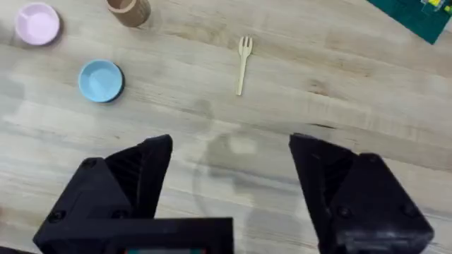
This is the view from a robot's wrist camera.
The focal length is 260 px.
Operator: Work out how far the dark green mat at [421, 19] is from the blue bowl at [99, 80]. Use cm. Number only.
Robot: 63.0
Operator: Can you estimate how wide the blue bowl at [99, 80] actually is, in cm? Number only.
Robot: 8.1
